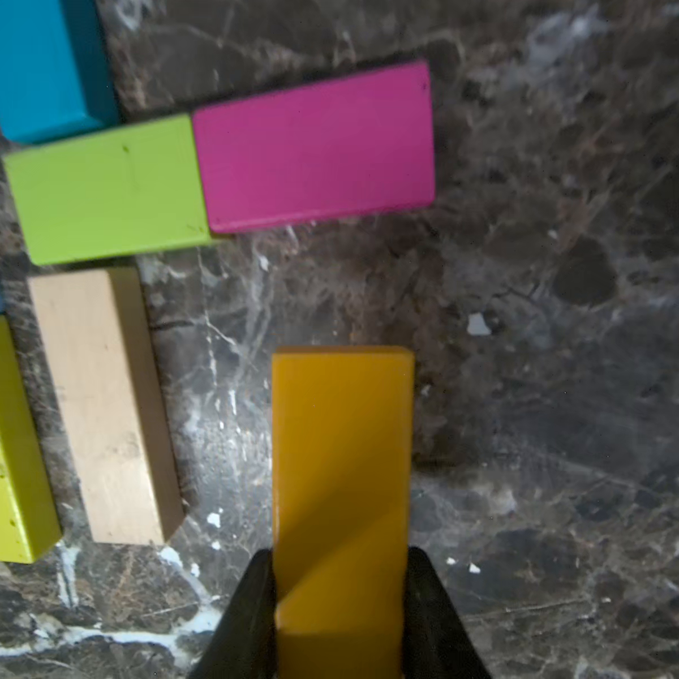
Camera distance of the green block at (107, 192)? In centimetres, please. approximately 10.7 cm
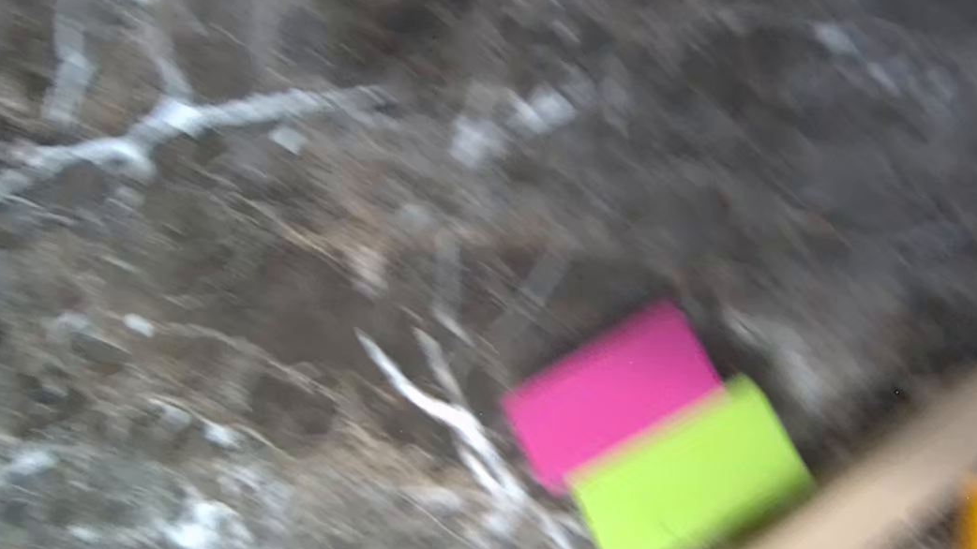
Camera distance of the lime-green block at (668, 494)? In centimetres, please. approximately 18.1 cm
